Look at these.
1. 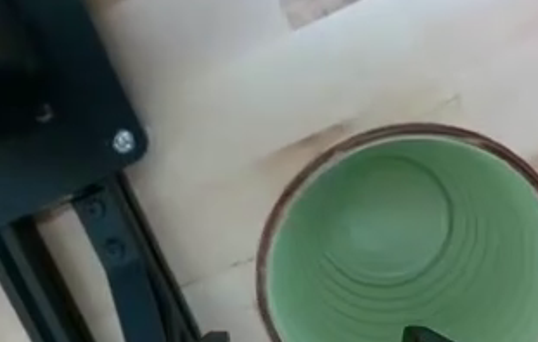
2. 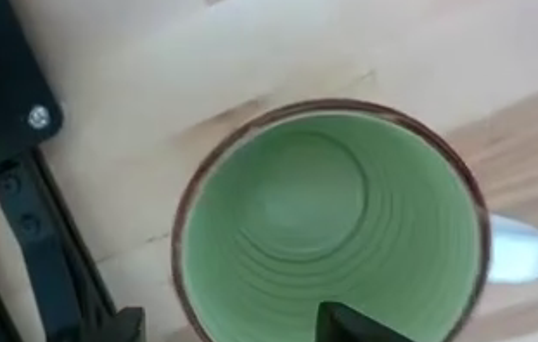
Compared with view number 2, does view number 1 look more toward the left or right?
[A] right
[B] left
[B] left
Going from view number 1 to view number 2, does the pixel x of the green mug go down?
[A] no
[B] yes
[B] yes
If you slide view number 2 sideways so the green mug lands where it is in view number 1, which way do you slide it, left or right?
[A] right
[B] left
[A] right
